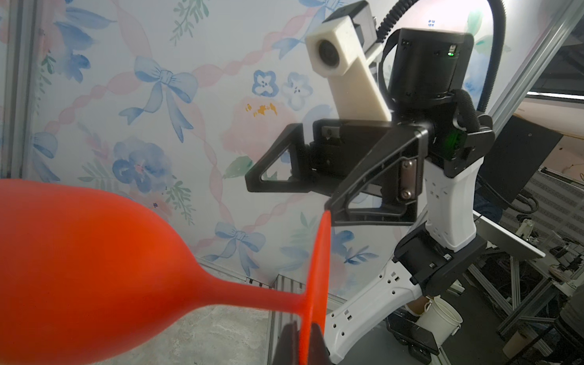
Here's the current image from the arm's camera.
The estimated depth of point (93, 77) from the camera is 627 millimetres.
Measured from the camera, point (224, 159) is 680 millimetres away.
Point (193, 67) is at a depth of 610 millimetres.
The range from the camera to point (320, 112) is 627 millimetres.
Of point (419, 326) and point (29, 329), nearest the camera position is point (29, 329).
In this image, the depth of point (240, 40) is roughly 585 millimetres.
